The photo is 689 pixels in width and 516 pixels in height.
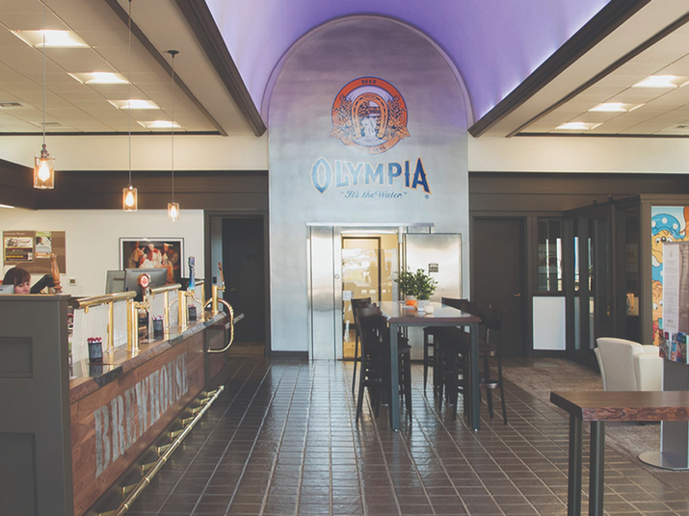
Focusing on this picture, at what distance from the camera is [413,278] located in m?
6.14

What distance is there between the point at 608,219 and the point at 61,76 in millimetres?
6993

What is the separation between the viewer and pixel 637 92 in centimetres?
686

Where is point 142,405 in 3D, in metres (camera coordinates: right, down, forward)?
(-1.46, 1.07, 4.19)

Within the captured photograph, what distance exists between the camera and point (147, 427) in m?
4.30

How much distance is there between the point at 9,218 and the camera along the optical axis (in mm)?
8874

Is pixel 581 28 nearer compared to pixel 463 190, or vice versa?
pixel 581 28

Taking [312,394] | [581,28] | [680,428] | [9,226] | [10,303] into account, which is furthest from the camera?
[9,226]

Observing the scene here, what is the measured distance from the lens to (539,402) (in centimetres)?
616

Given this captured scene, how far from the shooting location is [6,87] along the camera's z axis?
660 cm

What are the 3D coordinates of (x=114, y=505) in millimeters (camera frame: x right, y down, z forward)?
(-1365, 1472, 3436)

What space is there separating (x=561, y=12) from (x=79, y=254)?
7479 mm

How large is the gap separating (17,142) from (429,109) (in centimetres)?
644

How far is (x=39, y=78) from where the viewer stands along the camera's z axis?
633 cm

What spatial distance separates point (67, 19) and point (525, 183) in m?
6.91

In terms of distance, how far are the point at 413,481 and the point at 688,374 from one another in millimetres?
2364

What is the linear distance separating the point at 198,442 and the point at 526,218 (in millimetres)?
6428

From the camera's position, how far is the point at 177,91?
6.80 meters

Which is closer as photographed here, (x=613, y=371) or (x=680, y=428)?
(x=680, y=428)

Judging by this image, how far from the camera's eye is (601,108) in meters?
7.57

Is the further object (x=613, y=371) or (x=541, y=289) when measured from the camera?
(x=541, y=289)

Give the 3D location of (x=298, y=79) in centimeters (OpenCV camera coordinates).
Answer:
(-72, -278, 900)

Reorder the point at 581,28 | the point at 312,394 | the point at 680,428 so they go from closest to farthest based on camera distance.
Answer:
the point at 680,428 < the point at 581,28 < the point at 312,394
